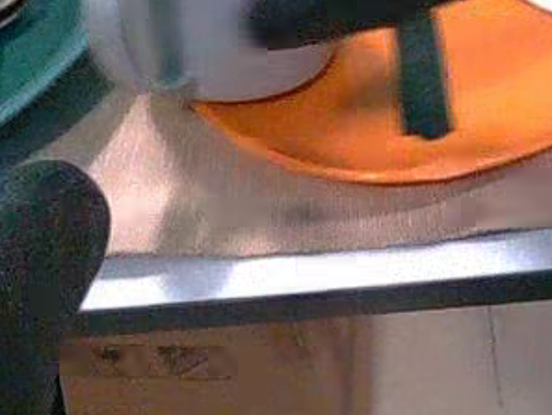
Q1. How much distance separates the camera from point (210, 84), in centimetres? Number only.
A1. 23.3

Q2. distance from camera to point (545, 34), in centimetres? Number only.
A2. 26.4

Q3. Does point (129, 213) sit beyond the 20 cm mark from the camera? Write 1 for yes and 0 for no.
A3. 1

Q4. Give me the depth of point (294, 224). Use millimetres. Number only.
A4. 240

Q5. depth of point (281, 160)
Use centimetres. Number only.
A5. 23.8

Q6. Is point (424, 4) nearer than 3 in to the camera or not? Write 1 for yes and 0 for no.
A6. 0

